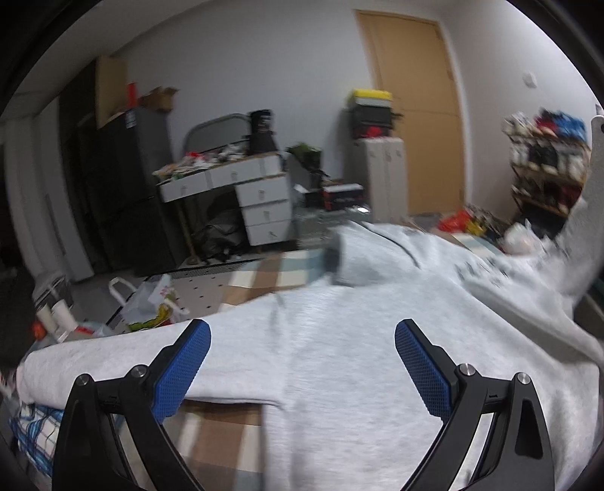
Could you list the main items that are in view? The items in view include a light-grey garment, a checked cloth, a white desk with drawers, a dark refrigerator, a wooden door, a grey suitcase, a rack of shoes and several bags.
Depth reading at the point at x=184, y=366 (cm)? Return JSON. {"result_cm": 8.0}
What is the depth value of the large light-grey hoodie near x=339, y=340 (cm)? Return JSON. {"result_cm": 31.6}
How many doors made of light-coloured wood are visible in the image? One light-coloured wooden door is visible.
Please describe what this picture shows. The picture shows a cluttered room viewed past two black gripper fingers with blue pads, with a large light-grey garment spread over a checked surface in the foreground and furniture along the far wall.
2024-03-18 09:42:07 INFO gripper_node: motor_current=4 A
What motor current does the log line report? The log line reports a motor current of 4 A.
